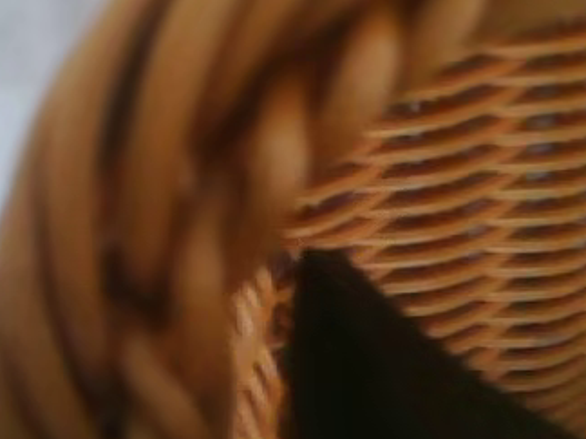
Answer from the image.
Of the spot at pixel 58,80 and the spot at pixel 80,420, the camera is farther from the spot at pixel 58,80.
Of the spot at pixel 22,347 and the spot at pixel 2,118, the one sitting further away is the spot at pixel 2,118.
From the lens, the spot at pixel 26,35 is about 14 cm away.
From where the picture was taken, the spot at pixel 492,412 is about 8 cm away.
Along the camera's viewing axis, the spot at pixel 96,8 is 15 cm out.
